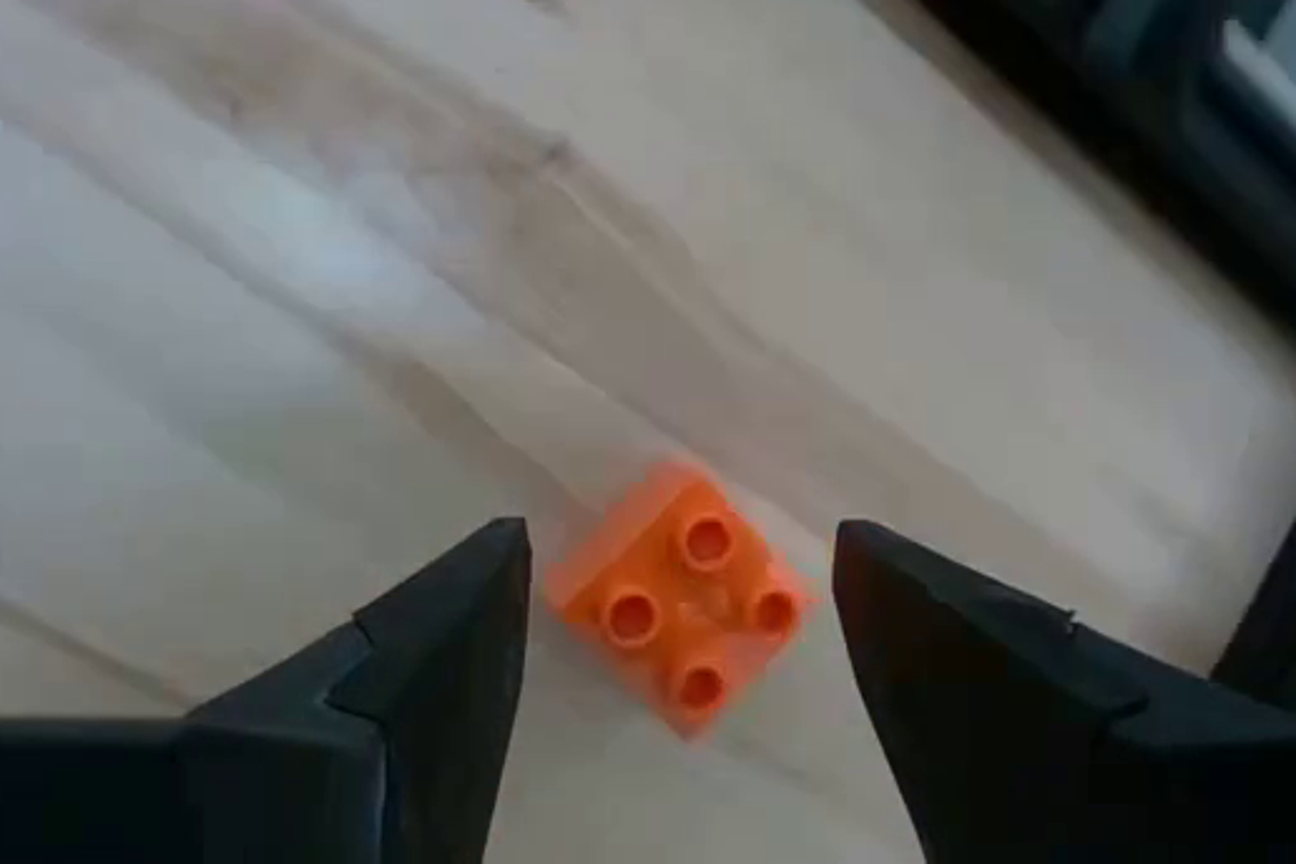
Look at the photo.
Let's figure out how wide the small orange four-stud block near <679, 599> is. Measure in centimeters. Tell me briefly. To fit around the small orange four-stud block near <679, 599>, the fingers should spread 3.5 centimeters.
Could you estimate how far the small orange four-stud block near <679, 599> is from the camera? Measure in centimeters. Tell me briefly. In camera coordinates, the small orange four-stud block near <679, 599> has a depth of 12.8 centimeters.
